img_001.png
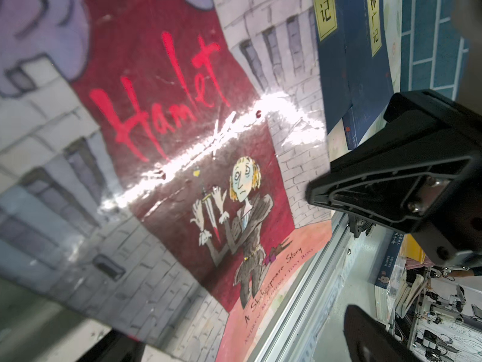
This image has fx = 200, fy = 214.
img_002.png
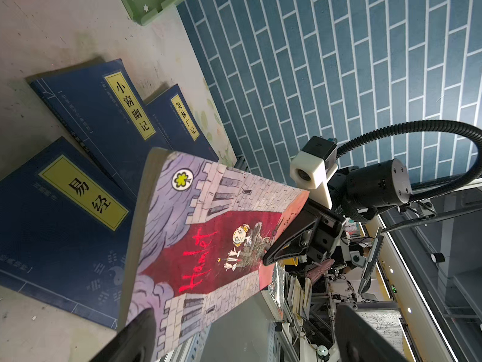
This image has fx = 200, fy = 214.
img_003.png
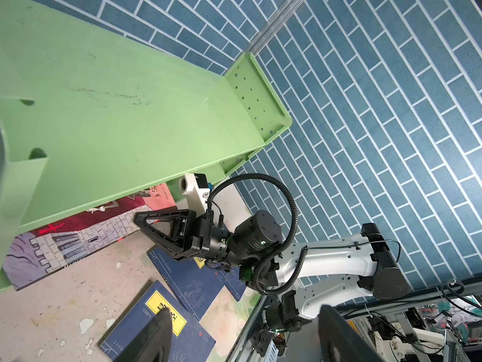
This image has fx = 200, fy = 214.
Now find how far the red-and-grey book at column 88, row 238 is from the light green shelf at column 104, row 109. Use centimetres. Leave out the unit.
15.4
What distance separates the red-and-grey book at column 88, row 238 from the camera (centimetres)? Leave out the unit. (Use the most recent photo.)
25.9
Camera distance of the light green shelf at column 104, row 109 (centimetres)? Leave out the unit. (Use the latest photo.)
21.1
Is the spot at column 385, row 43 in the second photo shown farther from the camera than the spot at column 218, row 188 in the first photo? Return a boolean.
True
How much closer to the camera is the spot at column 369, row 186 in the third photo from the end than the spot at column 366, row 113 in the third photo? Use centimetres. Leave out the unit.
55.0
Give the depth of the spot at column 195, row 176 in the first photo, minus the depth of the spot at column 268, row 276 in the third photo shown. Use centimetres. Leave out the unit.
-26.5
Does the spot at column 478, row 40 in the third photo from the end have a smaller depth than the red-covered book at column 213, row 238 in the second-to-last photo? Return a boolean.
True
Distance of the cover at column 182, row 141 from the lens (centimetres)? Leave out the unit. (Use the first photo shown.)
6.9
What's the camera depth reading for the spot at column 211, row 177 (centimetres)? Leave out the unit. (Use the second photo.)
12.1
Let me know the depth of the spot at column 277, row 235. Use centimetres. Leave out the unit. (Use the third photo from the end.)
12.3
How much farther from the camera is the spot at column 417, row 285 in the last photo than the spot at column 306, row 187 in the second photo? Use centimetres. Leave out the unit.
45.8
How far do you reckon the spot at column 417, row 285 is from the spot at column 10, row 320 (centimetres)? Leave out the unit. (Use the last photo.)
103.0
